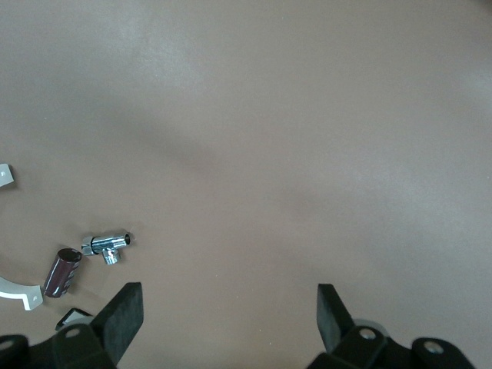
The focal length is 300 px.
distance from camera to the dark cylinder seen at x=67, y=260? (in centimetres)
38.5 cm

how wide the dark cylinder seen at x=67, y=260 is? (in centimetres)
2.9 cm

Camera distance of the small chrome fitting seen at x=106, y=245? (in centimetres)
38.3 cm

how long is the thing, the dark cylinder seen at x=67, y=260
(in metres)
0.067 m

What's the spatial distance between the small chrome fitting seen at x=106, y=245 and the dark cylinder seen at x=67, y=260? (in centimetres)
5.7 cm

